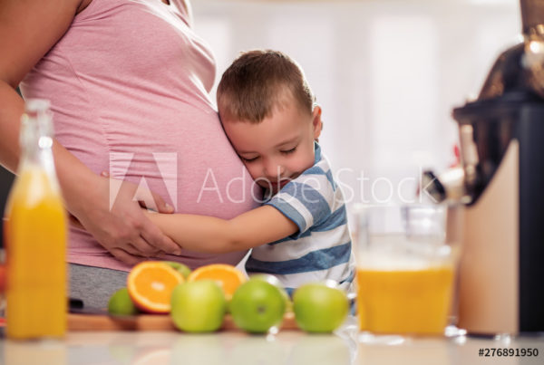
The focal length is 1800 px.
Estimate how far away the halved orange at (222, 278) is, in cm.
230.2
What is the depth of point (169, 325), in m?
2.194
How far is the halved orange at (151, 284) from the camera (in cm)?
226.3
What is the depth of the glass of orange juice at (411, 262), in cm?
208.2
